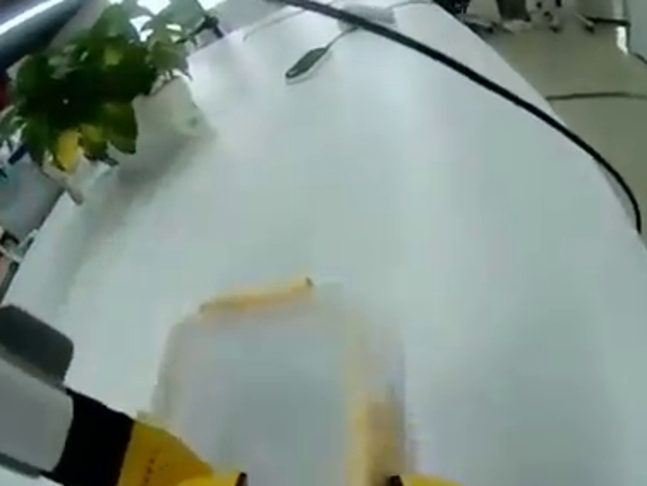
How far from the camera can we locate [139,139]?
1.709 feet

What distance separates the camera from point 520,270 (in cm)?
19.9

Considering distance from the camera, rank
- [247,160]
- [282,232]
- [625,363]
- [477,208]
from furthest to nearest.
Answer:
[247,160] → [282,232] → [477,208] → [625,363]

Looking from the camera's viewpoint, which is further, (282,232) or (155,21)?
(155,21)

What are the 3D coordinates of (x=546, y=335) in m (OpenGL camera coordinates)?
(0.123, -0.045, -0.166)

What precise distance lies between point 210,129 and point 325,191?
35.5 centimetres

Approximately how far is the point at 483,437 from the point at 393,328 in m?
0.08

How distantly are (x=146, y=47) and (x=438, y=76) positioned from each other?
430 mm

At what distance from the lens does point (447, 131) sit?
316mm

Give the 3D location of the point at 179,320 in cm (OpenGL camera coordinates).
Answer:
(-12.6, -6.4, -29.4)

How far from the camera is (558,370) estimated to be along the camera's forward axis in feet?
0.50

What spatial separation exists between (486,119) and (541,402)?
0.26m

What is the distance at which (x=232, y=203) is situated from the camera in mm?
377

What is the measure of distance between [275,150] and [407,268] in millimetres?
250

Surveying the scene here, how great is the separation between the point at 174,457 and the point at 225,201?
0.33m

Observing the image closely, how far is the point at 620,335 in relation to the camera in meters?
0.14

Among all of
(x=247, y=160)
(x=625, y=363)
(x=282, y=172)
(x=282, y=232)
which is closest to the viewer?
(x=625, y=363)

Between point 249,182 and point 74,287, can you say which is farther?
point 74,287

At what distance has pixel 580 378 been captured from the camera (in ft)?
0.47

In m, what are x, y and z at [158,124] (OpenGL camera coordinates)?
(-0.256, 0.198, -0.513)

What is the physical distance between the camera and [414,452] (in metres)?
0.16

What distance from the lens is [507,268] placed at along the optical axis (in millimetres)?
203
